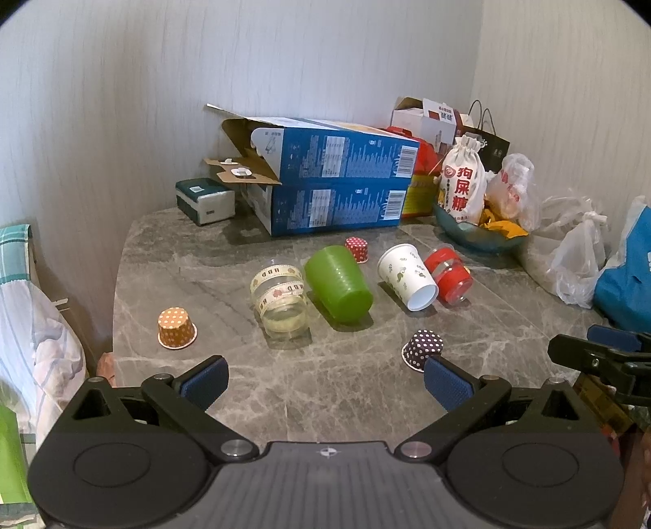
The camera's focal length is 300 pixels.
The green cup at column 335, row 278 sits 0.367 m from the camera.
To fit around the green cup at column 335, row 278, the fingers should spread 0.063 m.
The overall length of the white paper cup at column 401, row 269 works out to 0.098 m.
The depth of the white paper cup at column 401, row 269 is 0.412 m.
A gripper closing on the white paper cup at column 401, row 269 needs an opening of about 0.056 m.
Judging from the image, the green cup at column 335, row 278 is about 0.100 m long.
